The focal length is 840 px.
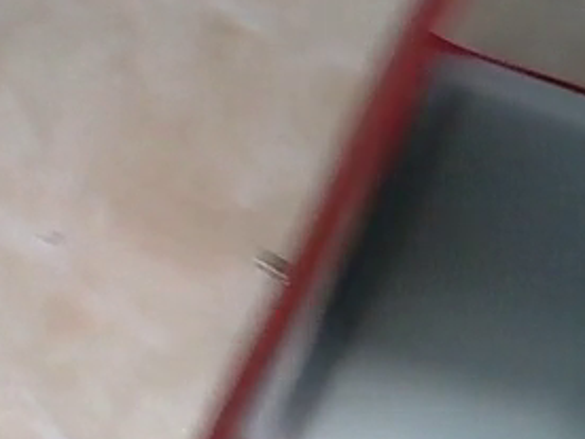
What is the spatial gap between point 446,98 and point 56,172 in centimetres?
10.7

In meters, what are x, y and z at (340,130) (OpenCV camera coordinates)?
(0.010, -0.021, 0.198)

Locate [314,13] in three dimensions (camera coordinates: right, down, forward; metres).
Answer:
(0.005, -0.049, 0.202)

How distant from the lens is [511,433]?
0.588 ft

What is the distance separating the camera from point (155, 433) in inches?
8.32

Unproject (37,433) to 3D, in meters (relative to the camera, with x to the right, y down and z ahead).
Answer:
(-0.071, 0.060, 0.225)

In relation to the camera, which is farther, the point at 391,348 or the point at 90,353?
the point at 90,353

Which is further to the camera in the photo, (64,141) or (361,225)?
(64,141)

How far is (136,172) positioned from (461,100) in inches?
3.28

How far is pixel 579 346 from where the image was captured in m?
0.175

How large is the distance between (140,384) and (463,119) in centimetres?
10.2

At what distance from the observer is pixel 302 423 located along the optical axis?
7.71 inches

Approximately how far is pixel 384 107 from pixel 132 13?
0.075 m

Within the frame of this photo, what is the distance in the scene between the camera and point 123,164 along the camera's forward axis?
8.64 inches

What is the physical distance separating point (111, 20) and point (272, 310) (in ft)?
0.298

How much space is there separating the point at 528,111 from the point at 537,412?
0.061 metres

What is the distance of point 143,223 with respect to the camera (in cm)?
21.6

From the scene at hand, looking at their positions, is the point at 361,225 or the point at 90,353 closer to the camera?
the point at 361,225

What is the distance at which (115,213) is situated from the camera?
220 mm

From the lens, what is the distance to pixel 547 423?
177mm

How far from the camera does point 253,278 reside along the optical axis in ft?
0.669
